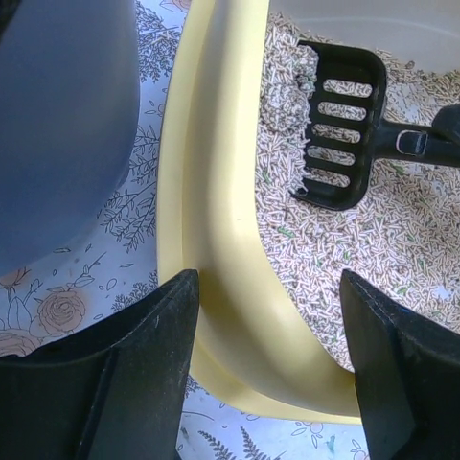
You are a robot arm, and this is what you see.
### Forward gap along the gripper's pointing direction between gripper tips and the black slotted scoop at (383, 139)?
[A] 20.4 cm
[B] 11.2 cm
B

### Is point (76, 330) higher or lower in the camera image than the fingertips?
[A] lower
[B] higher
A

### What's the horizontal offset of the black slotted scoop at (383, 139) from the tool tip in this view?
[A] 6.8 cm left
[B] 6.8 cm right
B

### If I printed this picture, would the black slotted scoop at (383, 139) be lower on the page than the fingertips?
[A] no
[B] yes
A

